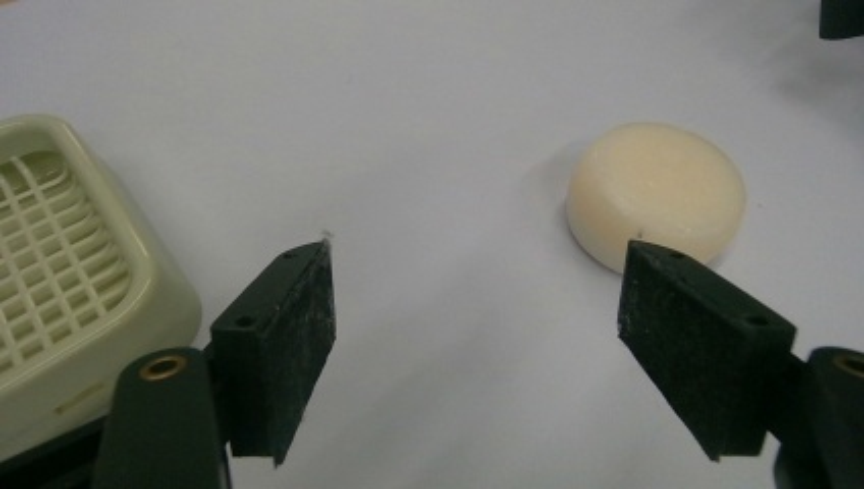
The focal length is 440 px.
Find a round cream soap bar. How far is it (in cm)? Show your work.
Position in the image: (655, 192)
Edge pixels: (568, 204), (742, 184)
Size in the image = sqrt((742 - 568)**2 + (204 - 184)**2) = 175 px
Real size ~ 6.7 cm
Distance from the camera = focal length * real size / size in the image = 440 * 6.7 / 175 = 16.8 cm
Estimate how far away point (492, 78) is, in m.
0.26
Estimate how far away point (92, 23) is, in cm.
27.4
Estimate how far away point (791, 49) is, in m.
0.29
